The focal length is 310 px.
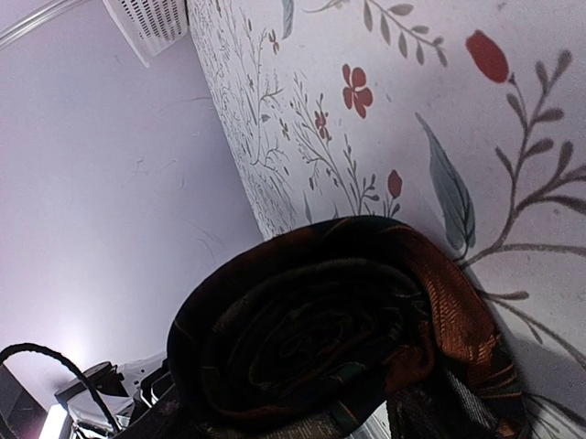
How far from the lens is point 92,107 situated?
0.569 meters

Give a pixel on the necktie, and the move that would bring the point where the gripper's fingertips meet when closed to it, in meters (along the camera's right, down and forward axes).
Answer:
[311,339], offset (0.004, -0.014, -0.001)

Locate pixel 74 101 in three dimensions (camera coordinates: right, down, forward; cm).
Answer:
(-49.5, -26.2, 55.1)

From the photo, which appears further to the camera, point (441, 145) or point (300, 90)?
point (300, 90)

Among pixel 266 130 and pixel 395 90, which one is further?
pixel 266 130

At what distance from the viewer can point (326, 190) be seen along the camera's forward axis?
0.146 meters

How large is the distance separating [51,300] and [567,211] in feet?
3.063

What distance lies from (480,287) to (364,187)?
0.177 feet

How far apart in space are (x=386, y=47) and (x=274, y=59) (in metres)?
0.092

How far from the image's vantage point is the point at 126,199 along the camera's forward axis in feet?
2.108

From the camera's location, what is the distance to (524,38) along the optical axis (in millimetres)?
31

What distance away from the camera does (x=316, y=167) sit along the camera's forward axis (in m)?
0.148

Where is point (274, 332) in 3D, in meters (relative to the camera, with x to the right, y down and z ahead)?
(-0.006, 0.035, 0.092)

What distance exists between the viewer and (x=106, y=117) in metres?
0.585

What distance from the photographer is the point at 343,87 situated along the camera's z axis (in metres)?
0.090

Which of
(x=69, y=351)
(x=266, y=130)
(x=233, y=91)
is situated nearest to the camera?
(x=266, y=130)

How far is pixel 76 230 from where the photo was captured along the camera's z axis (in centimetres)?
61.9
